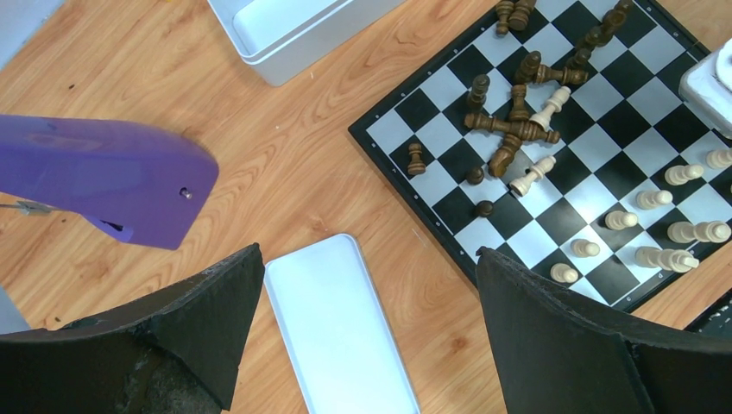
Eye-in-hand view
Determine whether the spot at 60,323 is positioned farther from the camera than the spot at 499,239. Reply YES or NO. YES
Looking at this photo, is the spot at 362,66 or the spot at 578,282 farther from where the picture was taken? the spot at 362,66
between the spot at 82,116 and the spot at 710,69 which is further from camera the spot at 82,116
